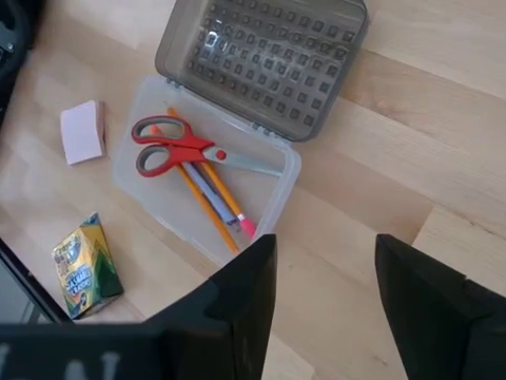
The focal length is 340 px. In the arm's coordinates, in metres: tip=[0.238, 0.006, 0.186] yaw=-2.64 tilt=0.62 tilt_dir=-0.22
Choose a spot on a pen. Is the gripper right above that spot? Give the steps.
Pen: pixel (214, 194)
Going straight down, the gripper lands at: (426, 221)
Gap right in the image ≈ -0.210 m
Gap up in the image ≈ 0.023 m
Image right, in the arm's axes = (cos(yaw), sin(yaw)) = (cos(-2.64), sin(-2.64)) = (-0.877, -0.481)
Image up, in the arm's axes = (-sin(yaw), cos(yaw)) = (0.481, -0.877)
Move = gap right × image right + gap up × image up = -0.210 × (-0.877, -0.481) + 0.023 × (0.481, -0.877) = (0.195, 0.081) m
Goal = tip + move = (0.238, 0.006) + (0.195, 0.081) = (0.433, 0.087) m
Length of the move = √(0.195² + 0.081²) = 0.211 m
Lined up (within 0.02 m)? 0.211 ≥ 0.02, so no
